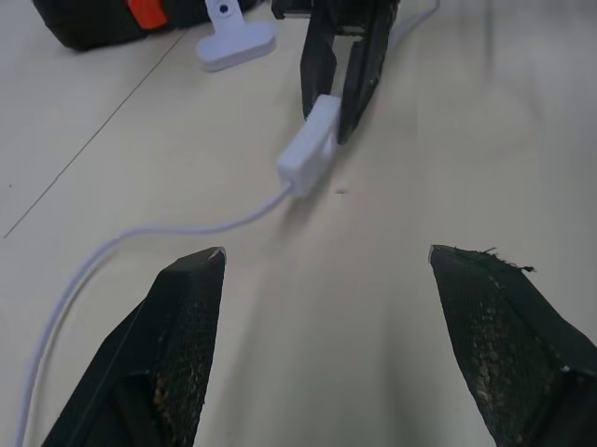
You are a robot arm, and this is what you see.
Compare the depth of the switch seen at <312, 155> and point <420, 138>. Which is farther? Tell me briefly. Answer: My answer is point <420, 138>.
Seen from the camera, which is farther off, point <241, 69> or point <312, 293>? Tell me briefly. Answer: Point <241, 69>, it's more distant.
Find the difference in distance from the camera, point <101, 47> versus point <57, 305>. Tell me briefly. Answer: Around 7.4 inches, I think.
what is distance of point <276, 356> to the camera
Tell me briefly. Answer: I'd say 6.9 inches.
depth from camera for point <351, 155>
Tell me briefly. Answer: 9.3 inches.
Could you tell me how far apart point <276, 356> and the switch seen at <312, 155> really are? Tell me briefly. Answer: Somewhere around 4.1 inches.
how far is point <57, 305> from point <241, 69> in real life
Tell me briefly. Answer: The distance is about 9.3 inches.
